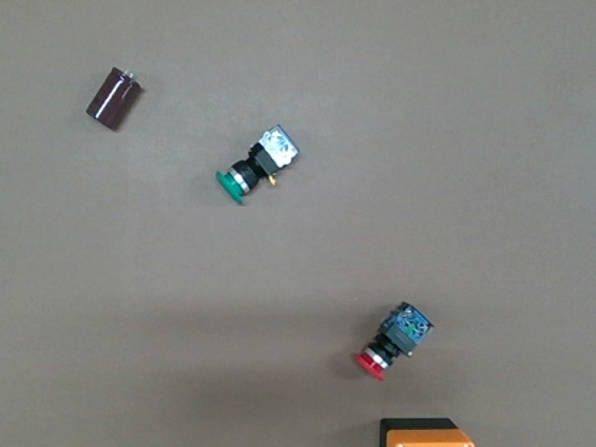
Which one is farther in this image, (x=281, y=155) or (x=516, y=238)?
(x=516, y=238)

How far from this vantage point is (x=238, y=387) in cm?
56.8

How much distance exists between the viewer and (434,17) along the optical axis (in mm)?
570

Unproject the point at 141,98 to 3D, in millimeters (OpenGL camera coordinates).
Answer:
(-155, 123, -549)

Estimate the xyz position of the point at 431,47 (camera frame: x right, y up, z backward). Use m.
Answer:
(0.130, 0.171, -0.571)

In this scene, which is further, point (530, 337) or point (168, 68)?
point (530, 337)

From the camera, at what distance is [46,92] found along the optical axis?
54.2 centimetres

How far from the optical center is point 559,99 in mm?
583

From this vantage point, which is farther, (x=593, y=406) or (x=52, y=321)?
(x=593, y=406)

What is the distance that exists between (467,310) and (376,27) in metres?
0.299

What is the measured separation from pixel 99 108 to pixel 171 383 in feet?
0.934

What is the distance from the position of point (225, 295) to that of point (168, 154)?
0.505 ft

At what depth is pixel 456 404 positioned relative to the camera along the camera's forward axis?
58.7 centimetres

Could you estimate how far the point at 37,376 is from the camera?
551 millimetres

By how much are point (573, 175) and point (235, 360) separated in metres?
0.394

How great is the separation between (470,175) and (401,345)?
0.609ft

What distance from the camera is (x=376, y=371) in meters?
0.554

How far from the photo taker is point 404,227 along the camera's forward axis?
1.889ft

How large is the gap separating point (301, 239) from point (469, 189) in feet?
0.581

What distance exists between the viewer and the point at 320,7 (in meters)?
0.561

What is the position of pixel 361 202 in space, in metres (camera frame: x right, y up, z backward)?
(0.063, 0.020, -0.571)
